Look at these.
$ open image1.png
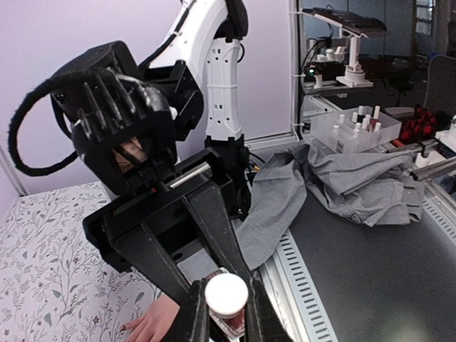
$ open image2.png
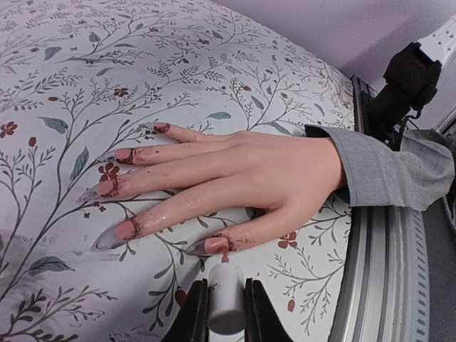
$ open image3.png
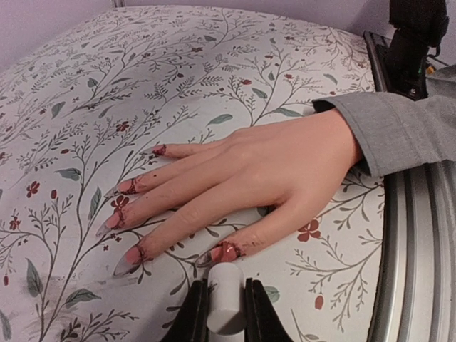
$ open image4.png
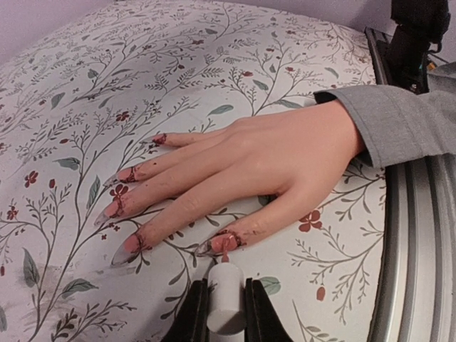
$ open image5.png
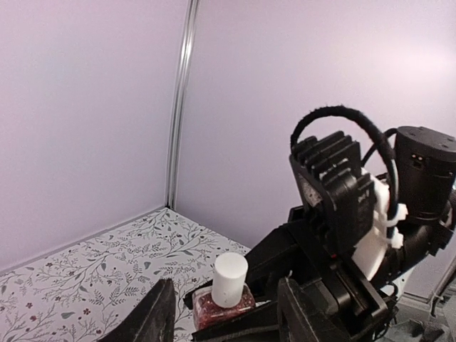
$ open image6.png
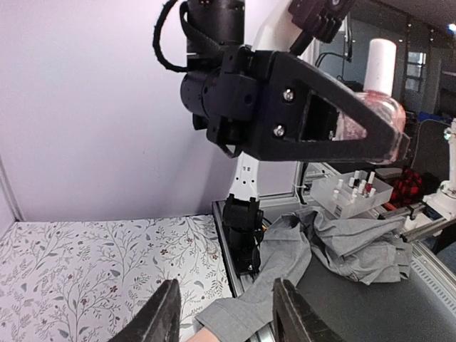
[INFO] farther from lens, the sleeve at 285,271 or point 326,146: The sleeve at 285,271.
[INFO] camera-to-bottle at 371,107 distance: 11 centimeters.
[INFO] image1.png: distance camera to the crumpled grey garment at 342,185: 46 centimeters.
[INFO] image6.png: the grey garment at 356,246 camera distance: 50 centimeters.
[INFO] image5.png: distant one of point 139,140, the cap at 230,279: Point 139,140.
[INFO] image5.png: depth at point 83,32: 48 centimeters.
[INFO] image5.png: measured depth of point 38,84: 43 centimeters.
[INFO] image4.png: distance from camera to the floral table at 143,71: 27 centimeters.
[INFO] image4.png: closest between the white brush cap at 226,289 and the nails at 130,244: The white brush cap.
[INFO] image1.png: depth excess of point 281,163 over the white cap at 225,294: 49 centimeters.
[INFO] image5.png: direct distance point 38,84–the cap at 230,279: 60 centimeters.
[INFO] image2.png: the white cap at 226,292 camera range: 8 centimeters.
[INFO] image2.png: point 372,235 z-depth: 20 centimeters.
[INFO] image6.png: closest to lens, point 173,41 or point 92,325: Point 92,325.
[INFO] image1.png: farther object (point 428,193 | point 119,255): Point 428,193.
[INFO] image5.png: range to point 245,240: 82 centimeters.
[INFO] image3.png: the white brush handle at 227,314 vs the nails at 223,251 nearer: The white brush handle.
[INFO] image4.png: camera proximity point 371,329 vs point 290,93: Point 371,329.
